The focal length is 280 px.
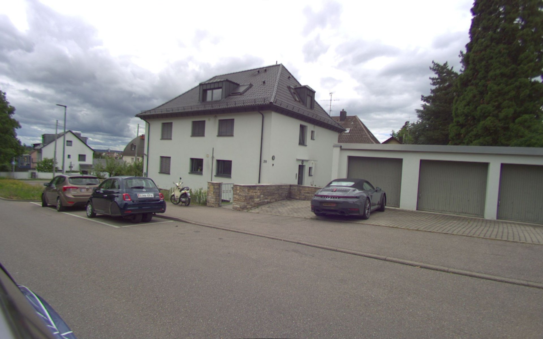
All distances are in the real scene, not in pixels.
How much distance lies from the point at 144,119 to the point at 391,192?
20.9 metres

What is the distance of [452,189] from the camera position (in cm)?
1154

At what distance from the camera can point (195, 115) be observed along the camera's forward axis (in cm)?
2077

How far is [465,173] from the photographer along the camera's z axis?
11.3m

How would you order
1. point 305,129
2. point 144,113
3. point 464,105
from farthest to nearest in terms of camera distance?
point 464,105 > point 144,113 > point 305,129

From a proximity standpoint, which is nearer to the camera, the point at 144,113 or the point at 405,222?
the point at 405,222

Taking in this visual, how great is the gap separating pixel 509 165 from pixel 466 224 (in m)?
3.79

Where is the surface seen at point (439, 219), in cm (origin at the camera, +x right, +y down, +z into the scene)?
(616, 177, 1010)

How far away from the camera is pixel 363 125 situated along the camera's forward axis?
37.4 meters

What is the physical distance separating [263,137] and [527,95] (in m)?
22.6

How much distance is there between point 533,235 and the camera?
24.0 ft

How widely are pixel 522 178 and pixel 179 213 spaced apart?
1318cm

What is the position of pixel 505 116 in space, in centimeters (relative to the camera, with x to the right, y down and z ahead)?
(2011, -427, 2383)

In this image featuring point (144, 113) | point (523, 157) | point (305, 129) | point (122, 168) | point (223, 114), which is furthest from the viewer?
point (122, 168)

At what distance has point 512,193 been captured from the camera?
10.6 metres

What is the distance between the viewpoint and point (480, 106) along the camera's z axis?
25.4 meters

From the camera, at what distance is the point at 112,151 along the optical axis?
108 ft

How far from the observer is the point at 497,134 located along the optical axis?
25.0 metres

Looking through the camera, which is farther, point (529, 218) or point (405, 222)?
point (529, 218)

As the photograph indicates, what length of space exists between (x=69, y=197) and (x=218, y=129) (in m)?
10.3

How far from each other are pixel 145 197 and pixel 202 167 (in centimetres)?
1132

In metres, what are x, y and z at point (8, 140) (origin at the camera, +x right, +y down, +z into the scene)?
(-39.22, -4.17, 42.80)

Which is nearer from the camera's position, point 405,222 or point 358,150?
point 405,222
